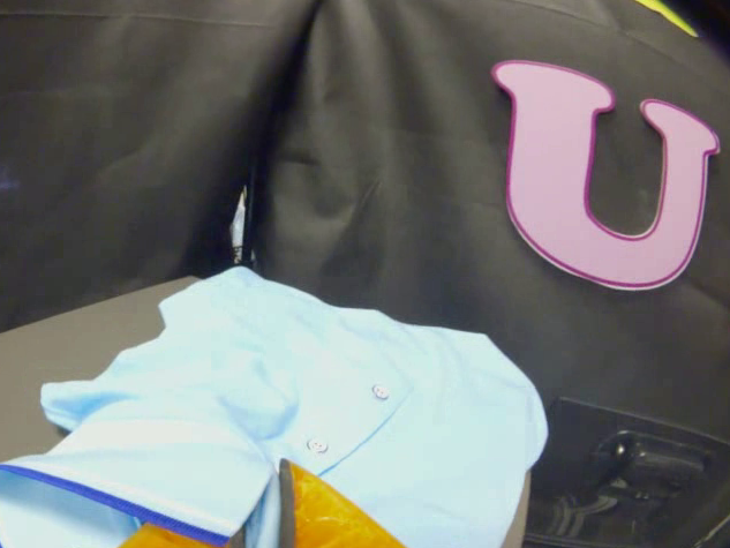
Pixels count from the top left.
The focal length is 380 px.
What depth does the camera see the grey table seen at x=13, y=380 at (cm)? Around 15.4 cm.
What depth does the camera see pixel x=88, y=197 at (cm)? Around 27.3 cm.
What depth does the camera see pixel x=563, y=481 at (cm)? Around 27.6 cm.
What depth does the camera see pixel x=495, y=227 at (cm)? Around 47.2 cm.
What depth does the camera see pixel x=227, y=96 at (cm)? Around 36.9 cm.
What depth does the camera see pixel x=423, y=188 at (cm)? Around 49.9 cm.
